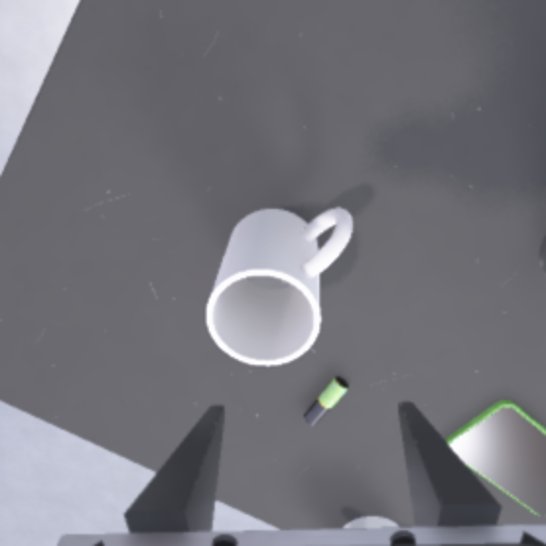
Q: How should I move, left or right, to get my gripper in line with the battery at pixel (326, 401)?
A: Right
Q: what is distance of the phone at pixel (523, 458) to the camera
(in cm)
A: 47.7 centimetres
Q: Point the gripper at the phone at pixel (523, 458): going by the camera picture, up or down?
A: Down
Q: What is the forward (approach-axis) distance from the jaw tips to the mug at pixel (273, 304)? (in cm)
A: 20.3 centimetres
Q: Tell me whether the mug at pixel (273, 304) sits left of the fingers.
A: Yes
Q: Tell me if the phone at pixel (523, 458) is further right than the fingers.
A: Yes
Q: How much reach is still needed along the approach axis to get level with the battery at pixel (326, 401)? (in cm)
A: 21.6 centimetres
